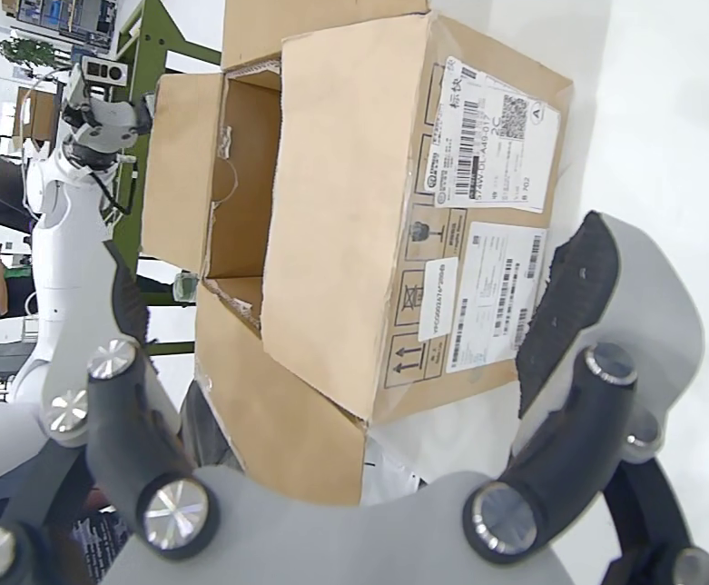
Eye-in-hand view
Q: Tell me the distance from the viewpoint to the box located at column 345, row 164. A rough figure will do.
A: 26 cm
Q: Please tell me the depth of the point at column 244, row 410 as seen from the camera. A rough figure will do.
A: 39 cm
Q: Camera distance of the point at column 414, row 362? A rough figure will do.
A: 27 cm
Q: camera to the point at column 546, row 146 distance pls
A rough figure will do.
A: 29 cm
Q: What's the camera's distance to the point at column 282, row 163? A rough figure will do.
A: 31 cm
